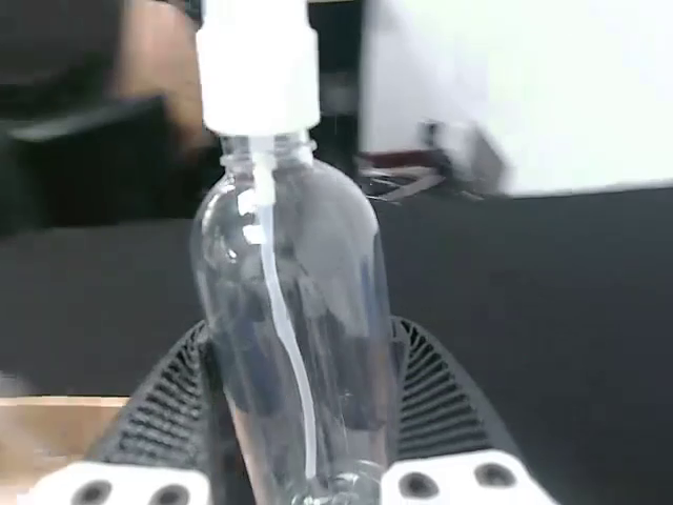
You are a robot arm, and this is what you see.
sensor-to-pixel (650, 202) distance - 41.3 centimeters
pixel (194, 401) vs pixel (591, 299) nearer - Pixel (194, 401)
more remote of pixel (461, 423) and pixel (660, 259) - Pixel (660, 259)
pixel (318, 304) z-depth - 10.5 centimeters
